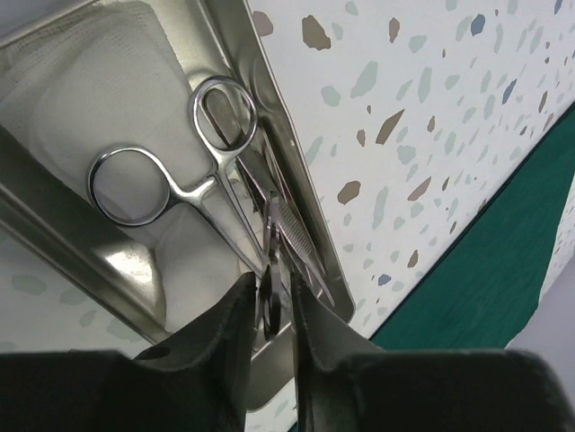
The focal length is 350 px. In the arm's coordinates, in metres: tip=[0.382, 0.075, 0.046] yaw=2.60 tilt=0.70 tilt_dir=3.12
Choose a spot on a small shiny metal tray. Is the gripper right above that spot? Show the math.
Small shiny metal tray: at (214, 40)
Where the gripper would land: (240, 245)
Offset right in the picture ≈ -0.004 m
Offset up in the picture ≈ 0.088 m
Picture right, in the arm's axes = (cos(yaw), sin(yaw)) = (cos(2.60), sin(2.60)) = (-0.857, 0.516)
Picture up, in the arm's axes = (-sin(yaw), cos(yaw)) = (-0.516, -0.857)
Move = offset right × picture right + offset up × picture up = -0.004 × (-0.857, 0.516) + 0.088 × (-0.516, -0.857) = (-0.042, -0.077) m
Goal = tip + move = (0.382, 0.075) + (-0.042, -0.077) = (0.340, -0.002) m
Distance to move = √((-0.042)² + (-0.077)²) = 0.088 m
Lined up (within 0.02 m)? 0.088 ≥ 0.02, so no
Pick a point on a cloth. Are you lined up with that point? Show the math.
Cloth: at (96, 81)
Where the gripper would land: (240, 245)
Offset right in the picture ≈ -0.046 m
Offset up in the picture ≈ 0.078 m
Picture right, in the arm's axes = (cos(yaw), sin(yaw)) = (cos(2.60), sin(2.60)) = (-0.857, 0.516)
Picture up, in the arm's axes = (-sin(yaw), cos(yaw)) = (-0.516, -0.857)
Move = offset right × picture right + offset up × picture up = -0.046 × (-0.857, 0.516) + 0.078 × (-0.516, -0.857) = (-0.001, -0.091) m
Goal = tip + move = (0.382, 0.075) + (-0.001, -0.091) = (0.381, -0.016) m
Distance to move = √((-0.001)² + (-0.091)²) = 0.091 m
Lined up (within 0.02 m)? 0.091 ≥ 0.02, so no
